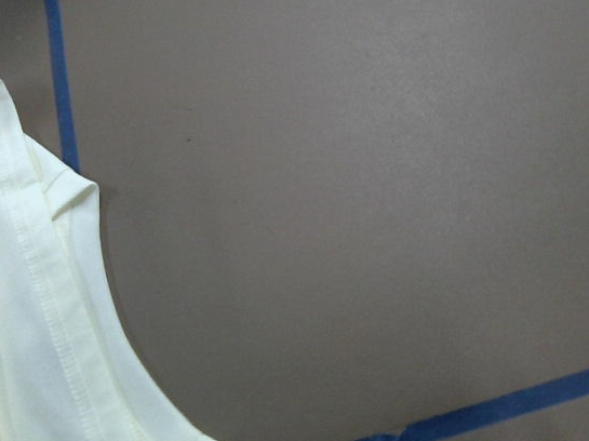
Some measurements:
Tell which is farther away: the surface at (117, 275) or the surface at (533, 263).

Comparing how far the surface at (117, 275) and the surface at (533, 263) are from the camera, the farther is the surface at (117, 275).

What's the camera depth reading for the surface at (522, 319)? No need to be exact.

The surface at (522, 319) sits 23 cm from the camera.

Depth check: which is nearer the camera, the surface at (416, 258) or the surface at (286, 88)?

Looking at the surface at (416, 258) and the surface at (286, 88), the camera sits closer to the surface at (416, 258).

Guess how far the surface at (465, 142) is from the lens. No need to be exact.

From where the picture was taken, the surface at (465, 142) is about 26 cm away.

What distance separates the surface at (466, 175) from the camera? No need to be exact.

The camera is separated from the surface at (466, 175) by 26 cm.

